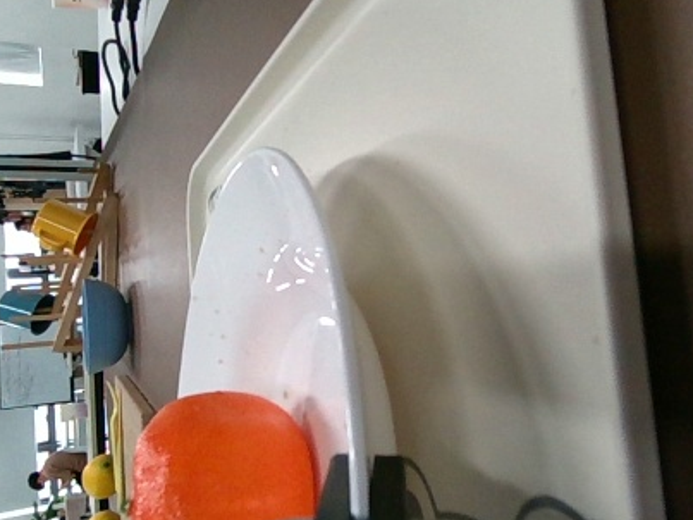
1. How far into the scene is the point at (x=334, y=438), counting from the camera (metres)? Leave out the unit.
0.228
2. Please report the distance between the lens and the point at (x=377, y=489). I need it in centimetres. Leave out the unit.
14.0
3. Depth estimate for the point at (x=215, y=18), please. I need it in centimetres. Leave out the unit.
43.5
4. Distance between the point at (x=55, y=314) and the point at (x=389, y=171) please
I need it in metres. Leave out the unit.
1.091
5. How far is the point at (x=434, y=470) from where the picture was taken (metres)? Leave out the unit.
0.190
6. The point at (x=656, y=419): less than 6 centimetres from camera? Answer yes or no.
No.
